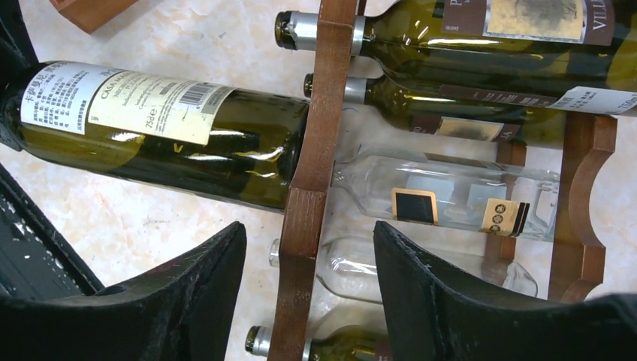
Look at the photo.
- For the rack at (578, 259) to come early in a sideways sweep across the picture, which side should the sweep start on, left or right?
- Right.
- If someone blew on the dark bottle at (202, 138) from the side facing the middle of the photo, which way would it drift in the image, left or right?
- Left.
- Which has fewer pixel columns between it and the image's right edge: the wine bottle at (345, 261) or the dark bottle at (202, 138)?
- The wine bottle.
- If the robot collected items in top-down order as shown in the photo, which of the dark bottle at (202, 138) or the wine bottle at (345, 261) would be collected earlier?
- The dark bottle.
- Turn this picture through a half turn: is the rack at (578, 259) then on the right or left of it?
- Left.
